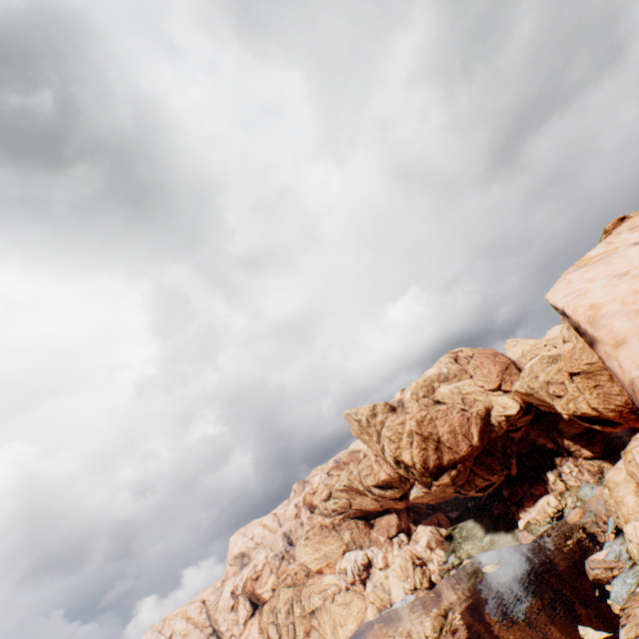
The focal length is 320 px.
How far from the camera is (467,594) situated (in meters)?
64.1

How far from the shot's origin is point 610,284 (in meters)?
7.62

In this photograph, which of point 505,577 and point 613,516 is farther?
point 505,577

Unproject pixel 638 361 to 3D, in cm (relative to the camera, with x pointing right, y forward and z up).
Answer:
(584, 585, -78)

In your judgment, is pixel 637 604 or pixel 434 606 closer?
pixel 637 604

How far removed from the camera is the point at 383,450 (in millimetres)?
78250

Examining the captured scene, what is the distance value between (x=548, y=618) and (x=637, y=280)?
61945 millimetres

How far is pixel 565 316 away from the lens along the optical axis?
26.5 ft

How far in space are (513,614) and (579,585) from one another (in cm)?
1103

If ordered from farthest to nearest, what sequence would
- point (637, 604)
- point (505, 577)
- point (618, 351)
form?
1. point (505, 577)
2. point (637, 604)
3. point (618, 351)

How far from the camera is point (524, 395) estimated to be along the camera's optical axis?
72250 millimetres

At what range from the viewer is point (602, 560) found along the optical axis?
45.9 m

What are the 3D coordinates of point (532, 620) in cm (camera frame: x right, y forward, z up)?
(3079, 4616, -4349)

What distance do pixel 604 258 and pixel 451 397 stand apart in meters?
77.4

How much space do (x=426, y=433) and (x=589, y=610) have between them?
33954 mm

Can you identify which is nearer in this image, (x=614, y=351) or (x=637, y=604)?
(x=614, y=351)

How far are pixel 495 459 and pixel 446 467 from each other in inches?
571

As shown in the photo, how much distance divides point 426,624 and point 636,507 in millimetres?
41432

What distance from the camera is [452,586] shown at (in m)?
71.4

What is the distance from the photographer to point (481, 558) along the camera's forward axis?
75125 mm

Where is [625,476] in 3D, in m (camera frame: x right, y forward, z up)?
(45.38, 47.38, -23.32)

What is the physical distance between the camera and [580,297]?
7965 mm

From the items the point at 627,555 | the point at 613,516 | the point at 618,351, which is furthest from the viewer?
the point at 613,516
